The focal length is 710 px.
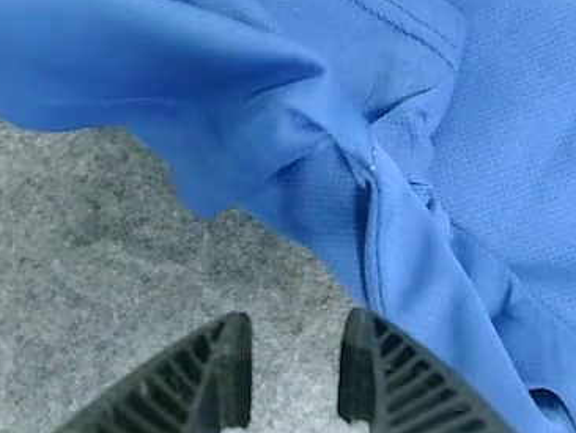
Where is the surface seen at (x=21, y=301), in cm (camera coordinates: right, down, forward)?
(-7.2, 2.3, 19.8)

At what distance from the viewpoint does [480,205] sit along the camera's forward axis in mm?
186

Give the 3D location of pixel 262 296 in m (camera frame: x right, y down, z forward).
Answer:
(-0.007, 0.021, 0.191)

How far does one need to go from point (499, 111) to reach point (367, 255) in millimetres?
65

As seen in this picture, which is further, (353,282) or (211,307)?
(211,307)

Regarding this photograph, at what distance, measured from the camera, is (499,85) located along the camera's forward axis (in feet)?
0.63

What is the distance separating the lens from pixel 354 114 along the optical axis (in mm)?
175

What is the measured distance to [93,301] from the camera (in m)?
0.20

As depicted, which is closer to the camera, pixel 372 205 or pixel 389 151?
pixel 372 205

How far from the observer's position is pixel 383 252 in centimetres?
15.3

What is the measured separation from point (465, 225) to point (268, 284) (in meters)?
0.05

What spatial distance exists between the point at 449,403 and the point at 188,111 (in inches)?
3.76

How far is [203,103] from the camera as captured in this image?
0.17m

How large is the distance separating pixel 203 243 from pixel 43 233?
4.5 cm

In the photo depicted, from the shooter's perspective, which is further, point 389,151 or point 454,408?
point 389,151

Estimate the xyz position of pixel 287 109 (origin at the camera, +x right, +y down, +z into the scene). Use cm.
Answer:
(0.0, -2.4, 15.9)

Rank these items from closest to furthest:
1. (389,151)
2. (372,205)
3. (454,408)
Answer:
(454,408), (372,205), (389,151)

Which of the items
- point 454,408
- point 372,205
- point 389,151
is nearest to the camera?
point 454,408

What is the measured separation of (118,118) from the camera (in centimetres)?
17.0

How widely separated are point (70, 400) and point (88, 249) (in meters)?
0.04

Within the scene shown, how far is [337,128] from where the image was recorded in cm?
16.3

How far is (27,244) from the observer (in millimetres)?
201

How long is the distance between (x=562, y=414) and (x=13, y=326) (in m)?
0.14
